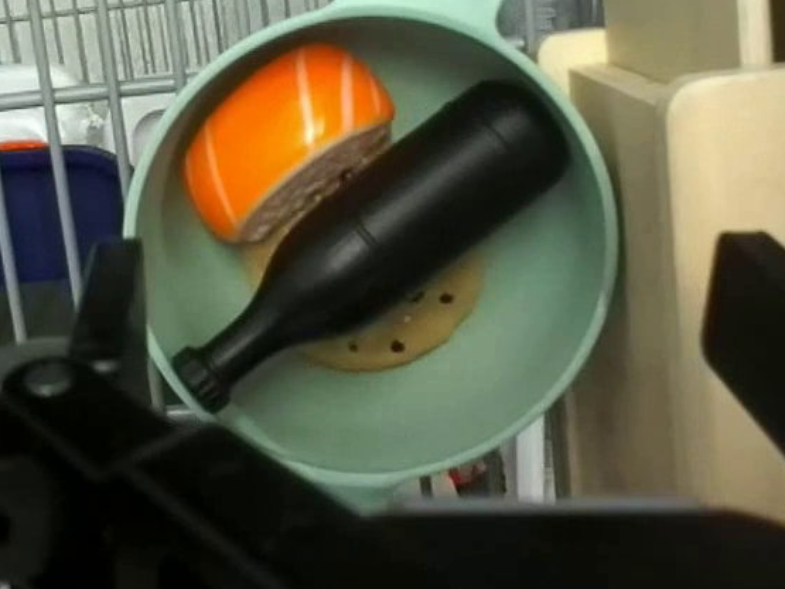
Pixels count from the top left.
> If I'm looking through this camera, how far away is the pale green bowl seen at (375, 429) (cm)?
27 cm.
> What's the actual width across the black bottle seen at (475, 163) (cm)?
3 cm.
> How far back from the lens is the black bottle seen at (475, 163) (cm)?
25 cm.
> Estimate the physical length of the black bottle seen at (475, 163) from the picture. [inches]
4 in.
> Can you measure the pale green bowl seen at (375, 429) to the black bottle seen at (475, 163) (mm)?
77 mm.
